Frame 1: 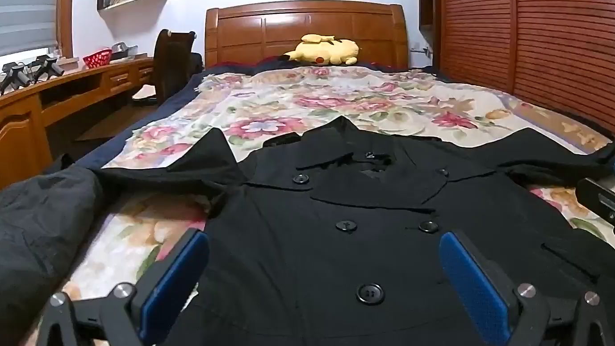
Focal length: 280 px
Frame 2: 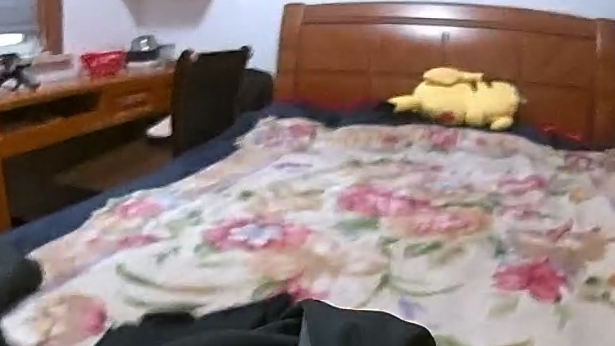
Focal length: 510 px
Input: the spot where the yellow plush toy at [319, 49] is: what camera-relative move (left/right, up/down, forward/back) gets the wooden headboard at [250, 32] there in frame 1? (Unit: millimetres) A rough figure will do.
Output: Right: 493 millimeters, down: 188 millimeters and back: 106 millimeters
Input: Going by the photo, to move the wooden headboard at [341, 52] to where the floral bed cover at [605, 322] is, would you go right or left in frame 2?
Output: Right
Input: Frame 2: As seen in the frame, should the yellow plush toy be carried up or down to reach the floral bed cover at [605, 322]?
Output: Down
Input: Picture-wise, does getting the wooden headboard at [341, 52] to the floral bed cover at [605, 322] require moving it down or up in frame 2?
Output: Down
